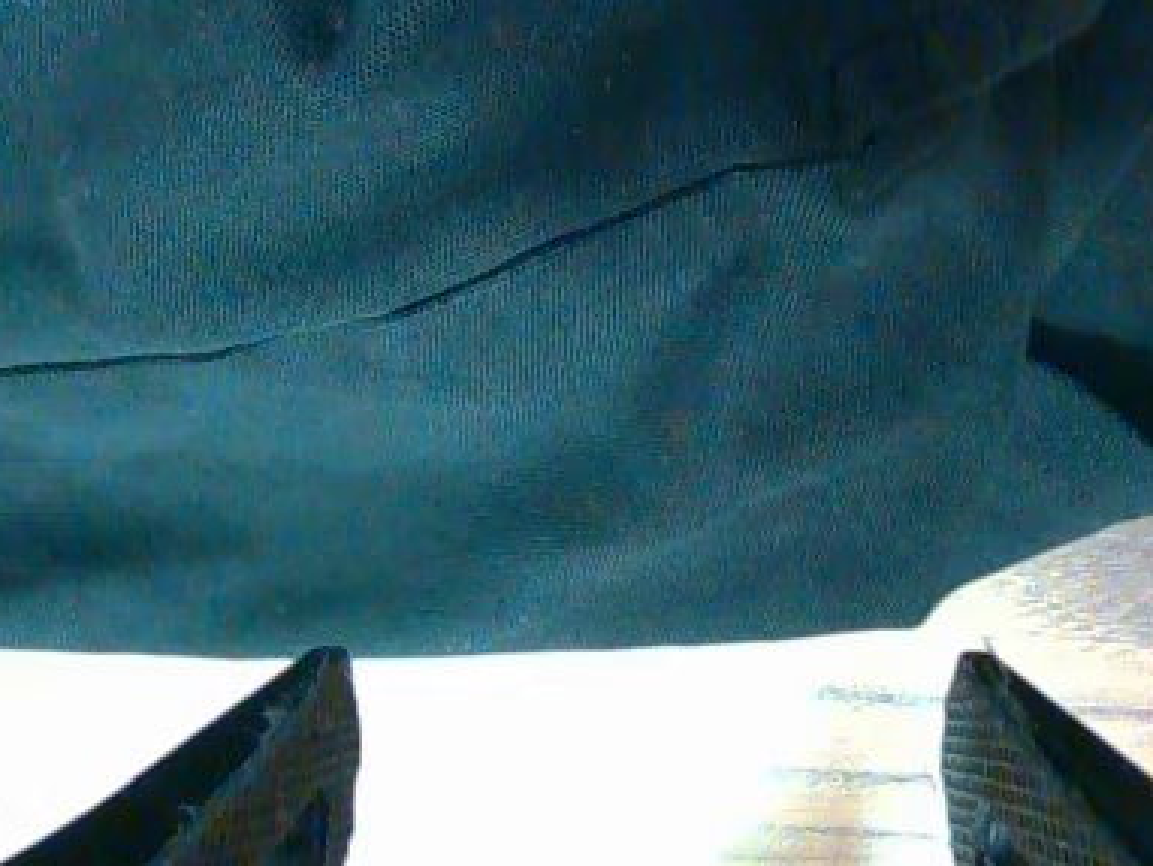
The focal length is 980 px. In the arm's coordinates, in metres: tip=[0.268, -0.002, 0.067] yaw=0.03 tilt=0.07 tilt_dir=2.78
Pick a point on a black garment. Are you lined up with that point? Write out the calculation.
Black garment: at (430, 242)
Going straight down, the gripper lands at: (679, 419)
Gap right in the picture ≈ -0.036 m
Gap up in the picture ≈ 0.030 m
Picture right, in the arm's axes = (cos(yaw), sin(yaw)) = (cos(0.03), sin(0.03)) = (1.000, 0.030)
Picture up, in the arm's axes = (-sin(yaw), cos(yaw)) = (-0.030, 1.000)
Move = gap right × picture right + gap up × picture up = -0.036 × (1.000, 0.030) + 0.030 × (-0.030, 1.000) = (-0.037, 0.029) m
Target = tip + move = (0.268, -0.002) + (-0.037, 0.029) = (0.231, 0.027) m
Distance to move = √((-0.037)² + 0.029²) = 0.047 m
Lined up (within 0.02 m)? 0.047 ≥ 0.02, so no
